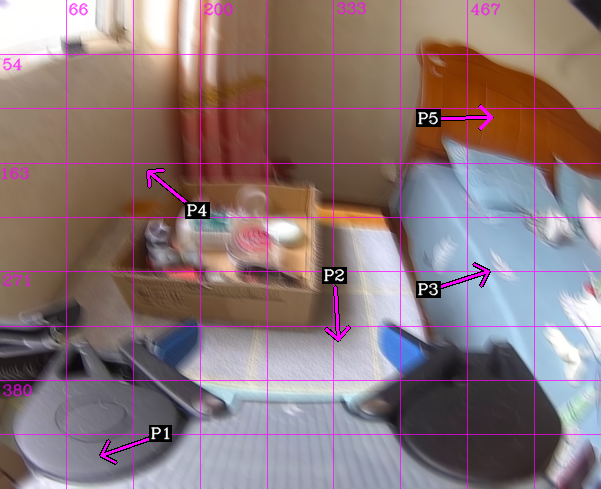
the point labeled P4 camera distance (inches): 24.2
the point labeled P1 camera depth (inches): 1.3
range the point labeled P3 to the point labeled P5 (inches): 36.1
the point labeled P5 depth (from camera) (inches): 38.0
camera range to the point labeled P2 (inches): 13.1
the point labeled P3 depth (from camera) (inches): 23.7
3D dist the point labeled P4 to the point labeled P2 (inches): 23.6
